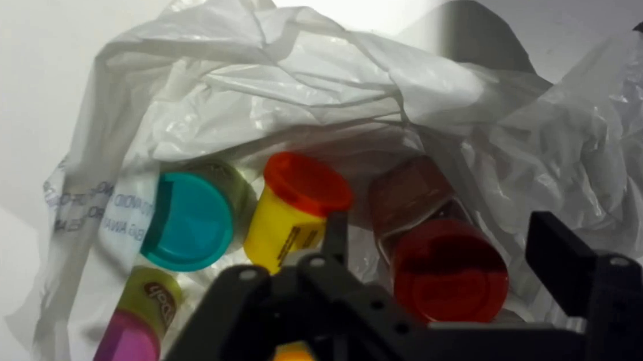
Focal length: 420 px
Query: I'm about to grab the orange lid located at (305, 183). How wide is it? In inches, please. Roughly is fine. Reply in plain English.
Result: The orange lid located at (305, 183) is roughly 2 inches across.
